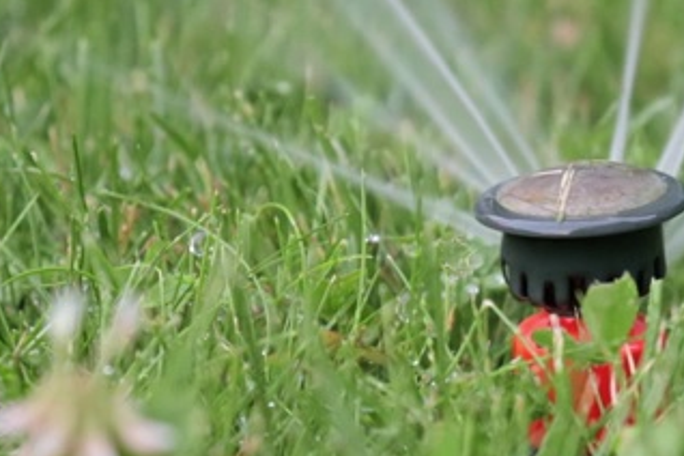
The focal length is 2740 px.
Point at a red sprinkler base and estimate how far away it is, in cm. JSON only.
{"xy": [581, 377], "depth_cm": 70.6}
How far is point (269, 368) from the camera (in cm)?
71.3
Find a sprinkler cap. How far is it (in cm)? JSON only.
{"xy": [581, 229], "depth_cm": 68.8}
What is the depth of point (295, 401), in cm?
70.3
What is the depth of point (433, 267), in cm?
75.7
